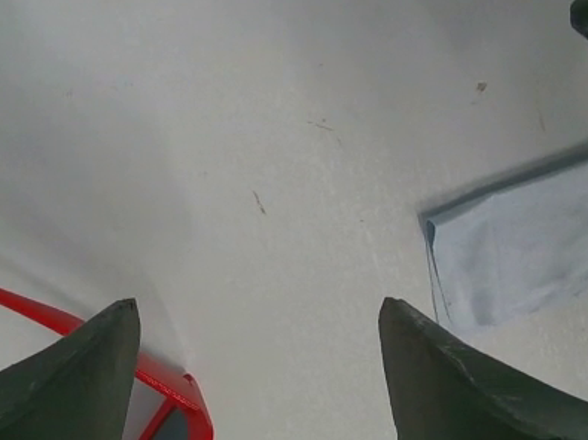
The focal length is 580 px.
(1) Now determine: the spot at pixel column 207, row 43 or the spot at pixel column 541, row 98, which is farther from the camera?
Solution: The spot at pixel column 541, row 98 is deeper.
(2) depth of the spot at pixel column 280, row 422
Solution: It's about 10.2 in away.
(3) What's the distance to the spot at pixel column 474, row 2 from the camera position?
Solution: Depth: 9.2 in.
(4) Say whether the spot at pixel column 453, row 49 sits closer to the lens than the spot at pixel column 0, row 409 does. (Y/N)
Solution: N
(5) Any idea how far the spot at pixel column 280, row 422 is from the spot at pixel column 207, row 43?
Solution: Roughly 6.5 in in a straight line.
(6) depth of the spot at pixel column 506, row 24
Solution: Roughly 9.4 in from the viewpoint.
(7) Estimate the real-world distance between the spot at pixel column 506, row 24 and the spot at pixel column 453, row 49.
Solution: Just about 1.0 in.
